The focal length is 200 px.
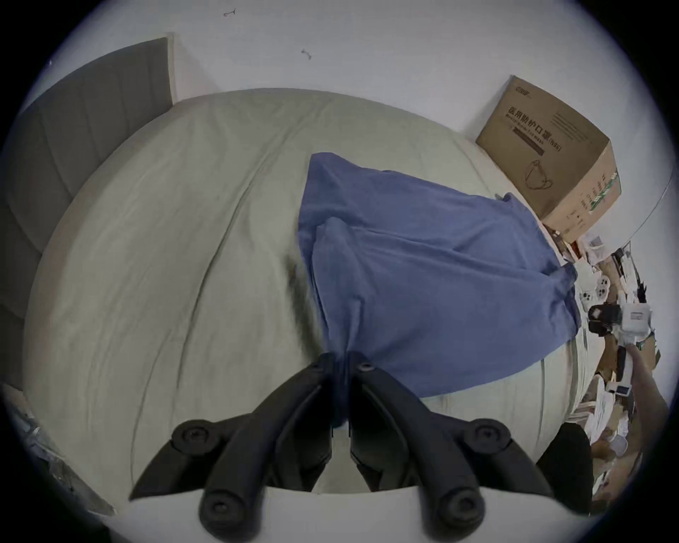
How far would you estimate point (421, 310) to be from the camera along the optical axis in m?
0.18

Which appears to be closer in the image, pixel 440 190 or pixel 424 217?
pixel 424 217

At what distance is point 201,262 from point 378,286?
6.91 inches

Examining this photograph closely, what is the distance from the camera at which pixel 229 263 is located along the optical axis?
177 millimetres

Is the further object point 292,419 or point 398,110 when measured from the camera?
point 398,110

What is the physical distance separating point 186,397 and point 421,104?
1.14 metres

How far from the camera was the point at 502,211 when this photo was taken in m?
0.33

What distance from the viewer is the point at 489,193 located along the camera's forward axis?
0.41m

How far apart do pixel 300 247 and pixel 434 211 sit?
20.0 cm

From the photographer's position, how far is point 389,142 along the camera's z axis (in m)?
0.39

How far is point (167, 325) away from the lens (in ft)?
0.44

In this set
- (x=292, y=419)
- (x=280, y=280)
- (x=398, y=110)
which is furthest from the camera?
(x=398, y=110)

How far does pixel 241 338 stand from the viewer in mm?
148

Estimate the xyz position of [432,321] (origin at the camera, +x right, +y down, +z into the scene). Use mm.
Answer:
(89, 47, 177)

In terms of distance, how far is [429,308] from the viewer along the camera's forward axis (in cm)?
18.3

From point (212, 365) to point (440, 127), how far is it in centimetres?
105.8

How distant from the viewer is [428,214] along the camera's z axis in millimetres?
255

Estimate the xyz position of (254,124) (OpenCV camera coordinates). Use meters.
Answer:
(-0.185, -0.321, 0.335)

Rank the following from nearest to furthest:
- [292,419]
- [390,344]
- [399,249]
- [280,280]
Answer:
1. [292,419]
2. [390,344]
3. [280,280]
4. [399,249]

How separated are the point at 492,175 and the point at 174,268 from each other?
0.85m

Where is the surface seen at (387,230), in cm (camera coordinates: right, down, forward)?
(5.4, -4.8, 22.2)

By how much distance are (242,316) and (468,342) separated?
0.727ft

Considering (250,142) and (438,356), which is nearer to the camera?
(438,356)
